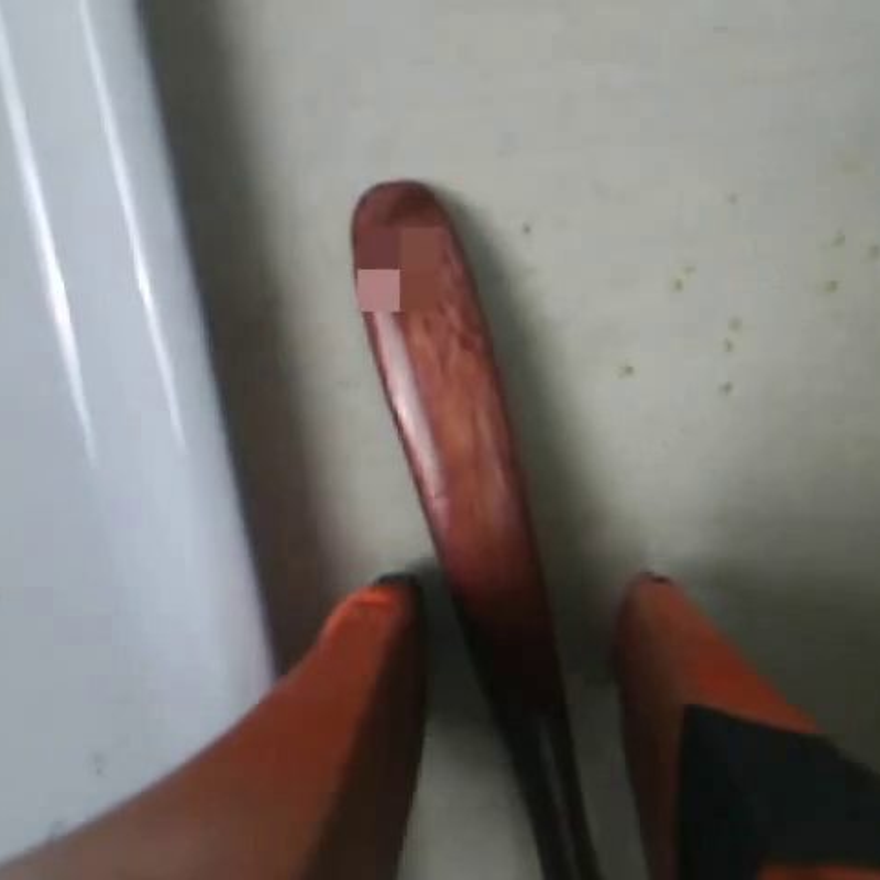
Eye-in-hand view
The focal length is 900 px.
In the wrist camera image, the vertical offset of the handle @ (440, 367) from the gripper's pointing line is 0.04 metres up.
The left-right offset of the handle @ (440, 367) with respect to the end effector is 0.01 metres left.
